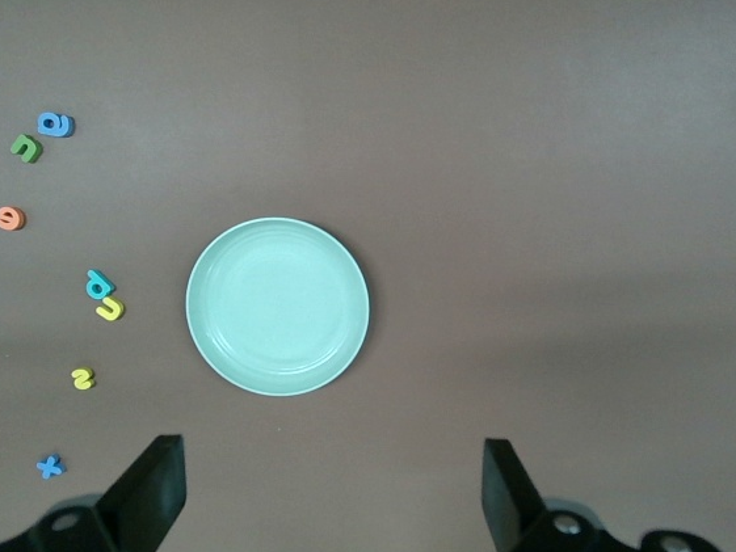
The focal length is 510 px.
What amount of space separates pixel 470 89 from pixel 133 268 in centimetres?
41.9

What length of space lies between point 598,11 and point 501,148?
17.0cm

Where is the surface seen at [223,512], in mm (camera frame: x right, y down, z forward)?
(-176, 288, 622)

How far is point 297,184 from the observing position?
55.1 cm

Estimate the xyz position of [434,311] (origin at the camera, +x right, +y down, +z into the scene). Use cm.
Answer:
(7.5, 4.0, 57.2)

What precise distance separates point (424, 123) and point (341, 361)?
10.74 inches

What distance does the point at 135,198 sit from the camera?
0.56 m

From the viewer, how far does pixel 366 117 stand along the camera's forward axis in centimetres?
53.7

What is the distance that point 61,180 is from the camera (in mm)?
556

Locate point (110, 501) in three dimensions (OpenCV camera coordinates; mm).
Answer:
(-59, 51, 116)

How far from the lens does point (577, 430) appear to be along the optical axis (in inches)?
23.29

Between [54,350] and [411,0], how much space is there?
0.56m

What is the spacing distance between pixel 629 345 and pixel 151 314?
54.5cm

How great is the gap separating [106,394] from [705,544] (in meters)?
0.63

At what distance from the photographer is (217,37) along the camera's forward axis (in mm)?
527

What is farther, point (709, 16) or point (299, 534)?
point (299, 534)

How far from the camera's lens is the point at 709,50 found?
51.8cm

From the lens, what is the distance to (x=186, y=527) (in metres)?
0.63

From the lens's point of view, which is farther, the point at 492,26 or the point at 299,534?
the point at 299,534

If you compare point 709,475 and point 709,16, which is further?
point 709,475

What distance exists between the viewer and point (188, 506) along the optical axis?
62.2cm
